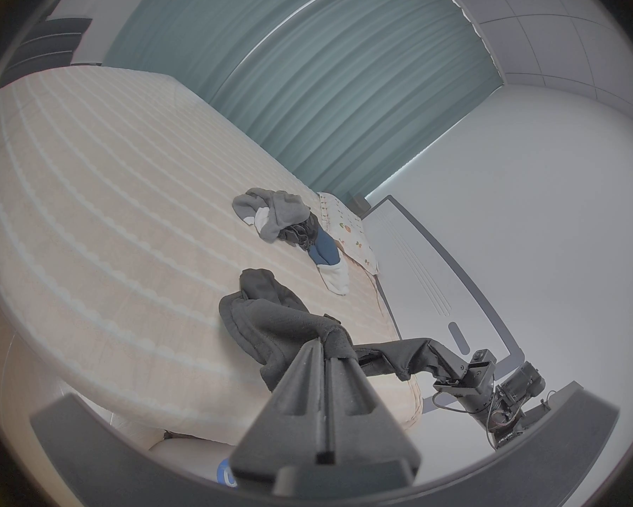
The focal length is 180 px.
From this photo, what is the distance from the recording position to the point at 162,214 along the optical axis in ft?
1.037

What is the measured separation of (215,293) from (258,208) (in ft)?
1.134

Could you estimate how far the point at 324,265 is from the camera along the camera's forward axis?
0.659 m

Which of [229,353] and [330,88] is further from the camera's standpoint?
[330,88]

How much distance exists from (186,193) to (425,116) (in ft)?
6.508

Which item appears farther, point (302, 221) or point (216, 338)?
point (302, 221)

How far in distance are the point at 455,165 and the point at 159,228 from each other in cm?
170.7

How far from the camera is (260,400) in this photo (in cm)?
25.1

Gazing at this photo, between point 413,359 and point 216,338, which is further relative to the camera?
point 216,338

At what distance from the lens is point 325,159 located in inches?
61.39

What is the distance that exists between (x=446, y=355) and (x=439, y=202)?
1.184 meters

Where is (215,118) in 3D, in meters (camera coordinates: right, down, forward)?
(-0.619, -0.811, 0.868)

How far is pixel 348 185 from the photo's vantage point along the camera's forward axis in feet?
5.714

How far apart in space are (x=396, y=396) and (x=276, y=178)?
3.783 feet

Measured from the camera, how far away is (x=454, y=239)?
847mm

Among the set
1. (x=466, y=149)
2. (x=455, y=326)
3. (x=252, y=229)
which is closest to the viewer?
(x=252, y=229)

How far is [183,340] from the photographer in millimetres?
229

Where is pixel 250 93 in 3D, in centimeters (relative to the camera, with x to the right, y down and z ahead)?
(-55.2, -130.5, 115.0)

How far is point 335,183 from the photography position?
5.667 feet

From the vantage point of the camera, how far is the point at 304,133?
1402mm

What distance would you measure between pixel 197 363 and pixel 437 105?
226.9cm

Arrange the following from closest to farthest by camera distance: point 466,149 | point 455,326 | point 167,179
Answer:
1. point 167,179
2. point 455,326
3. point 466,149

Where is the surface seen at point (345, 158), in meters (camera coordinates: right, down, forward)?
(0.262, -0.882, 1.570)
